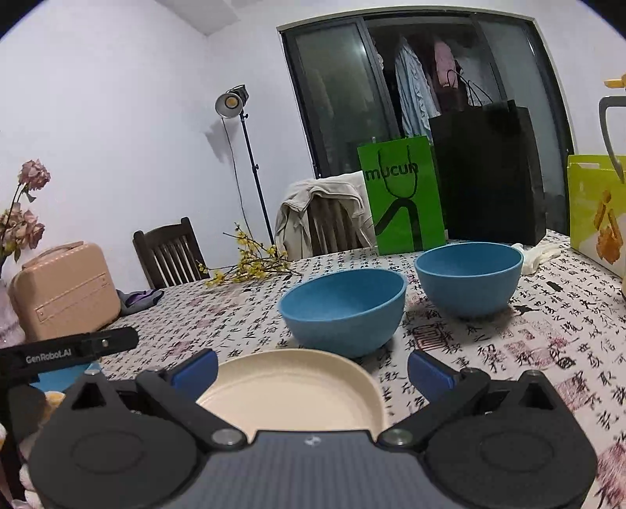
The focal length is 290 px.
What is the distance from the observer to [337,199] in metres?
1.411

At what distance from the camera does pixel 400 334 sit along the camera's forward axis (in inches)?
14.02

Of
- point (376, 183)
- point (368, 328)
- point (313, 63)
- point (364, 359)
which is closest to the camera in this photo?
point (368, 328)

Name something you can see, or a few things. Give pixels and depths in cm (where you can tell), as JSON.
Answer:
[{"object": "cream plate", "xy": [290, 392], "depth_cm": 26.4}, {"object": "lime bag", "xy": [599, 212]}]

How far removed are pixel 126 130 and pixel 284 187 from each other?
1.193 meters

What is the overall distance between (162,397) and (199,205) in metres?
1.735

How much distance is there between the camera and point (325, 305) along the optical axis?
0.405 m

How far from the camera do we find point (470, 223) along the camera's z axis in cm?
66.2

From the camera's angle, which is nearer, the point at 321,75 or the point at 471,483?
the point at 471,483

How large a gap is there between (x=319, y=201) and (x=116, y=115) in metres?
1.113

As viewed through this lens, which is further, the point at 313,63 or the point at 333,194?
the point at 313,63

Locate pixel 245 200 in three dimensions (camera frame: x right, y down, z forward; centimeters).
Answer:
(-48.0, -58.2, 196.6)

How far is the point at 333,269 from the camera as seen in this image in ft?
2.317

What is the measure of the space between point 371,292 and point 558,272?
354 mm

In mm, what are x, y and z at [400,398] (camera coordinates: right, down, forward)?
(81, 108, 250)

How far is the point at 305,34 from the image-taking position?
174.9cm

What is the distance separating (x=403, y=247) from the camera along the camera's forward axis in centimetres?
70.2

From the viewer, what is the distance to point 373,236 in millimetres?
1369
